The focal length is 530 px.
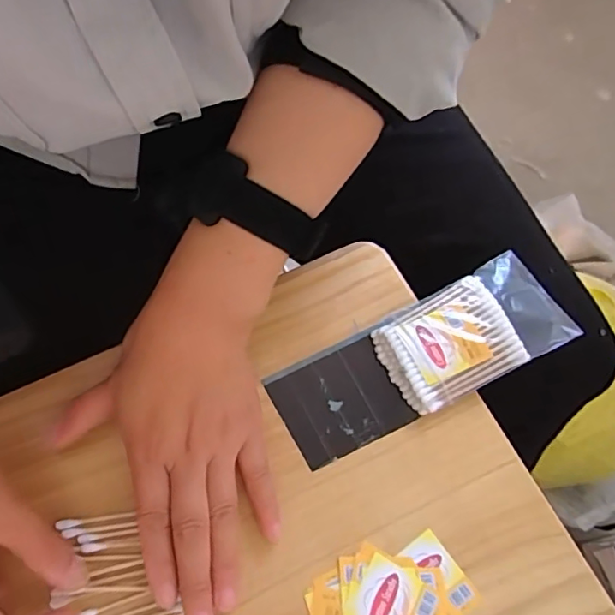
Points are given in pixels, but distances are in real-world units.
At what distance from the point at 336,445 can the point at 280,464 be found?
34 mm

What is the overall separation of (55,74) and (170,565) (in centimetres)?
22.8

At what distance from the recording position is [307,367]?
32.6cm

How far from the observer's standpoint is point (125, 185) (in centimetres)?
32.9

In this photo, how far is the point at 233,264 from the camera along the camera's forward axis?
0.259 meters

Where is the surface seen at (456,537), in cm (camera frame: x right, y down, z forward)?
(7.9, 12.7, 29.9)

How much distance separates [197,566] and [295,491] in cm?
6.7

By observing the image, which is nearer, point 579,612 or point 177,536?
point 177,536

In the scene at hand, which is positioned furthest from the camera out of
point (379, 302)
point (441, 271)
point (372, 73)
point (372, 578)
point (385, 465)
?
point (441, 271)

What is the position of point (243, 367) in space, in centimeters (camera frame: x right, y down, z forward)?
(-3.6, 3.3, 28.5)

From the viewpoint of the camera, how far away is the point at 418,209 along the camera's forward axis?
0.407m

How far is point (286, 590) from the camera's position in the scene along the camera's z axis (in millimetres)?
276

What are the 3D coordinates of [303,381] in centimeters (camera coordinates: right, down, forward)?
(-0.4, 4.5, 32.1)

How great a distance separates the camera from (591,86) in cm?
124.7

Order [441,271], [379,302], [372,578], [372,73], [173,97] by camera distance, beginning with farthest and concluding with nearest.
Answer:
[441,271] > [379,302] > [372,578] > [372,73] > [173,97]

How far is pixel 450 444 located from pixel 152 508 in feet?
0.569

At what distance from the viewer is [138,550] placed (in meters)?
0.270

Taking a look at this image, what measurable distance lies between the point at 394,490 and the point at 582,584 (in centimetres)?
10.8

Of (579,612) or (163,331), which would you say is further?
(579,612)

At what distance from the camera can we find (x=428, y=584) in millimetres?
286

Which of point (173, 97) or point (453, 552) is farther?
point (453, 552)

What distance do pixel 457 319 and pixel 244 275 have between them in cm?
14.2

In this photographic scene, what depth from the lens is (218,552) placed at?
0.265m
